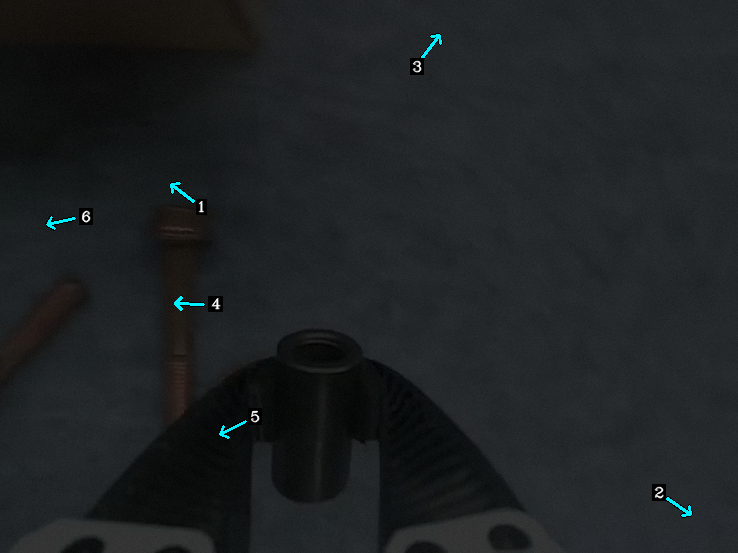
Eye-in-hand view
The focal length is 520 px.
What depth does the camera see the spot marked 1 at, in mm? about 156 mm
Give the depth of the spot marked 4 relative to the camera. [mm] about 152 mm
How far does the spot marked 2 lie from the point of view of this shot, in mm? about 171 mm
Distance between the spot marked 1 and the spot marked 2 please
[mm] about 196 mm
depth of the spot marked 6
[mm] about 157 mm
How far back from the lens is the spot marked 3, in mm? about 150 mm
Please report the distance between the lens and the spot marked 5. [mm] about 98 mm
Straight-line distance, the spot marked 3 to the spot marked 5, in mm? about 122 mm
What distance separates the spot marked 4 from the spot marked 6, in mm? about 47 mm
